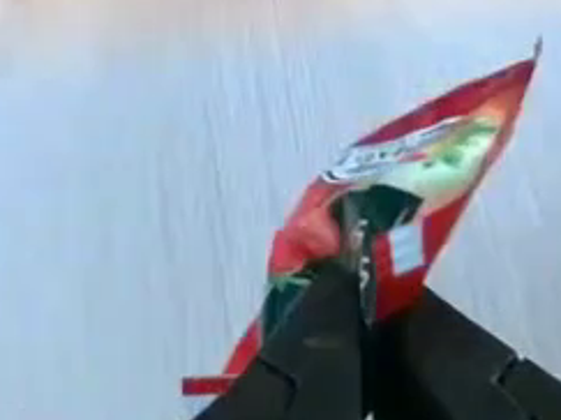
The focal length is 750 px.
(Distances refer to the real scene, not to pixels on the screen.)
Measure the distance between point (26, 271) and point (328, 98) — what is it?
0.130m

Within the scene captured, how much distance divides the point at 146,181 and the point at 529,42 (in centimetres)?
17.0

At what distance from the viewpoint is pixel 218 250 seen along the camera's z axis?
252 millimetres

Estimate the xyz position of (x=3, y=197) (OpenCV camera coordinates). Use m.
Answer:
(-0.100, -0.005, 0.272)

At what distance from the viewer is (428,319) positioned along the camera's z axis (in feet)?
0.286

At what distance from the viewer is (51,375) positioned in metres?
0.227

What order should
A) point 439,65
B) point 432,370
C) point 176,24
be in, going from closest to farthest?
point 432,370, point 439,65, point 176,24

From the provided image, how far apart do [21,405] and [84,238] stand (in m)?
0.060

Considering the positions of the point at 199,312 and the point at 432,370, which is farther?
the point at 199,312

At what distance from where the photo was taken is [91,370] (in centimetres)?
22.7

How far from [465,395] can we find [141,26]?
0.956 feet

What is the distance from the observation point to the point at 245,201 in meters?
0.264

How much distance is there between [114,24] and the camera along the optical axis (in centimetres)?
33.4

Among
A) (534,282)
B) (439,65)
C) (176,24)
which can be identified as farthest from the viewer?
(176,24)

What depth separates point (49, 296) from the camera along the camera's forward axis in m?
0.244

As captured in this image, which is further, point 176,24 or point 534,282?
point 176,24

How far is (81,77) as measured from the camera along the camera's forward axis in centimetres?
31.2

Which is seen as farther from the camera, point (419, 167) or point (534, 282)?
point (534, 282)

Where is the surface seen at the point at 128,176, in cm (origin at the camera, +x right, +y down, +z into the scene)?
(-5.6, -1.3, 27.5)

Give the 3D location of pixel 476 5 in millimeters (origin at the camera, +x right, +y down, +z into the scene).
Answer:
(88, -92, 329)

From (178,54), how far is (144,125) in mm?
44

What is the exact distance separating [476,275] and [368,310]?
15.8 centimetres

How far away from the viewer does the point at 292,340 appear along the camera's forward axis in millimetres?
81
